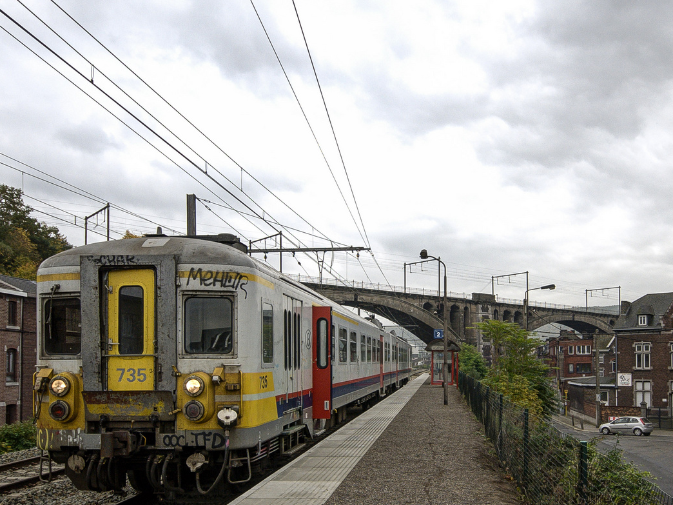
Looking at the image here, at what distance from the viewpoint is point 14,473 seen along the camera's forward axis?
11.3 m

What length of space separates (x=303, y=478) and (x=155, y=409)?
2.79 metres

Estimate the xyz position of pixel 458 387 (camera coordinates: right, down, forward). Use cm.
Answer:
(671, 749, 3386)

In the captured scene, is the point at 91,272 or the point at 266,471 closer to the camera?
the point at 91,272

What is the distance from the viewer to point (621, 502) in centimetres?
575

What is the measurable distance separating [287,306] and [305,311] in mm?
1523

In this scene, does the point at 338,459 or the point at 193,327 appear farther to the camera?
the point at 338,459

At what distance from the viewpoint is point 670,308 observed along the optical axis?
42480 mm

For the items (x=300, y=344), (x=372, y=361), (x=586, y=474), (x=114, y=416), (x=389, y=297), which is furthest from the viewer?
(x=389, y=297)

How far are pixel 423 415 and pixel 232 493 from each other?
1096 cm

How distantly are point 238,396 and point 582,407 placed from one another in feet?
178

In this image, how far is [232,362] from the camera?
24.5 ft

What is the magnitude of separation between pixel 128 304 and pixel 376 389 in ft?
58.8

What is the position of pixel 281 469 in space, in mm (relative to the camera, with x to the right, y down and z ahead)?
(-843, 3385, 9746)

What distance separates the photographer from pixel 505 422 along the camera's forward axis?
1017 cm

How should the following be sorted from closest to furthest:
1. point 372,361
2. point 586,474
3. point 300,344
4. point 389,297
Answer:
point 586,474 → point 300,344 → point 372,361 → point 389,297

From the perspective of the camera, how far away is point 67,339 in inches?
309

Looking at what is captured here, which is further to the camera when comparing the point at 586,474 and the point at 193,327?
the point at 193,327

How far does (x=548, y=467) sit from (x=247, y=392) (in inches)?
139

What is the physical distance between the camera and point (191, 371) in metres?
7.43

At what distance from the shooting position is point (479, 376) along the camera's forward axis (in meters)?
28.7

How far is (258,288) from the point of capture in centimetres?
806

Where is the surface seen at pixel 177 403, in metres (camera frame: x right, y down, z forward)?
(-1.80, 1.74, 7.35)
